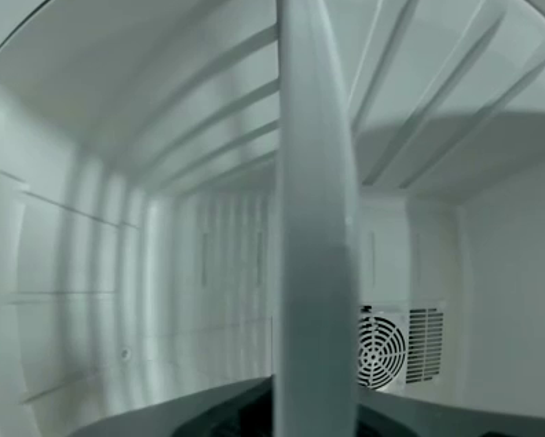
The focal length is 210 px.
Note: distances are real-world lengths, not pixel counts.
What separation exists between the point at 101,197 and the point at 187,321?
0.150 metres

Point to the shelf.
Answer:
(313, 263)

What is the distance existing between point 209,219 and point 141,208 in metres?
0.077

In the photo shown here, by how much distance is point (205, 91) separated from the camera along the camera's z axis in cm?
11.3

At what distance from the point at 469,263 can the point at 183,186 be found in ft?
1.109

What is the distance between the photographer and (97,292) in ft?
0.470

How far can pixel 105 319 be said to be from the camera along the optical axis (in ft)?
0.475

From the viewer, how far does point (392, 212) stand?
0.727ft

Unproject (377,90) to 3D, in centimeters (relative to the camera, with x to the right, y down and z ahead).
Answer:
(5.7, -7.6, 10.8)

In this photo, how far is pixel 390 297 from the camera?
19.3 centimetres

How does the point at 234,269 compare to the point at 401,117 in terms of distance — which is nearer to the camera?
the point at 401,117

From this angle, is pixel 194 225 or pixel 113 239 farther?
pixel 194 225

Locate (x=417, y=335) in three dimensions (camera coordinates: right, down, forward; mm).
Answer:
(165, 124, 177)

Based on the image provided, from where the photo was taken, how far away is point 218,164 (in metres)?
0.182

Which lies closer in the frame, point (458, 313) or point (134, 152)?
point (134, 152)

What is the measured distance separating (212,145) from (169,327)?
7.53 inches

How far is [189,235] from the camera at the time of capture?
0.229 meters

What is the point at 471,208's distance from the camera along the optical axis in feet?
0.637
